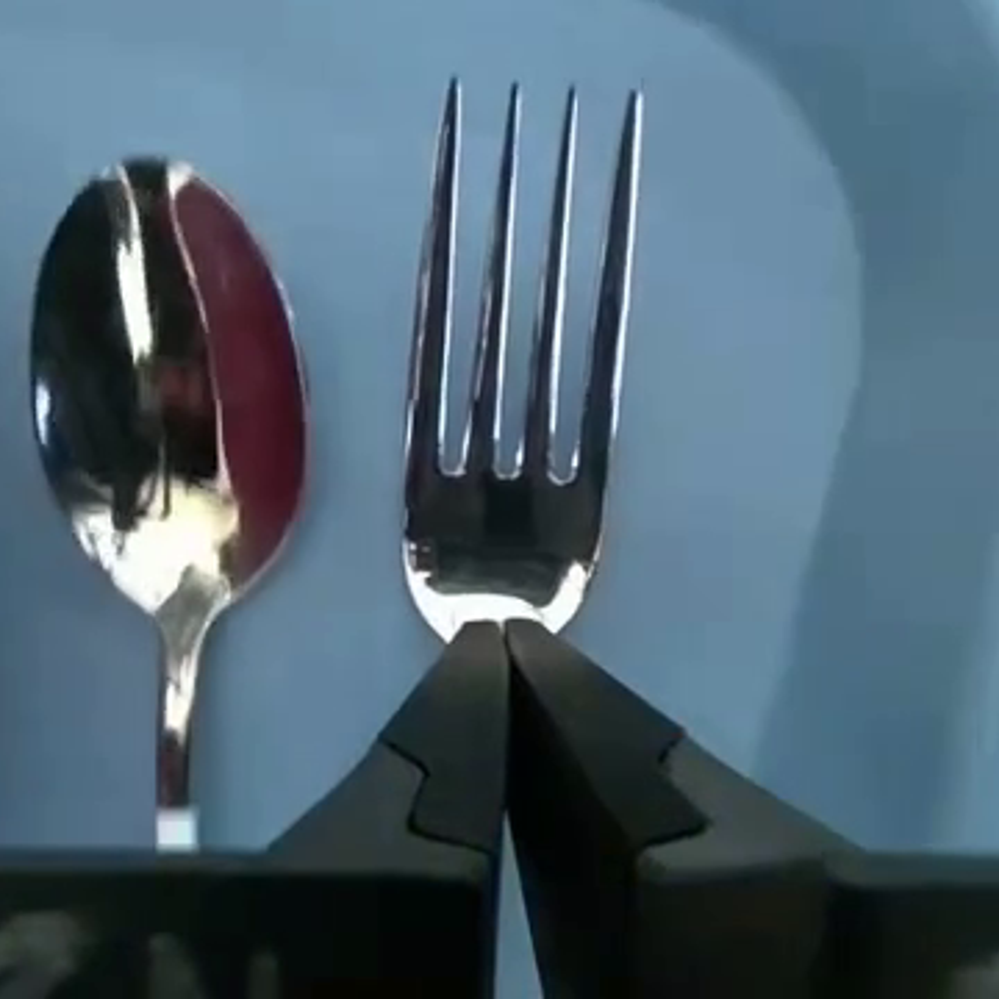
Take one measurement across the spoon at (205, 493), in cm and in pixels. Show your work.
Physical size ~ 2.9 cm
Endpoints: (67, 519), (304, 476)
Size in pixels = sqrt((304 - 67)**2 + (519 - 476)**2) = 241 px
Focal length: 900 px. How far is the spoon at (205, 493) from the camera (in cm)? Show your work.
Depth = focal length * physical size / size in pixels = 900 * 2.9 / 241 = 10.8 cm
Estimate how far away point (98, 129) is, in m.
0.126
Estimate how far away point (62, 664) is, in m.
0.122
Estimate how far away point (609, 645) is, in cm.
11.8
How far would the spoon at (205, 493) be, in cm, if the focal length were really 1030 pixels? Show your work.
Depth = focal length * physical size / size in pixels = 1030 * 2.9 / 241 = 12.4 cm
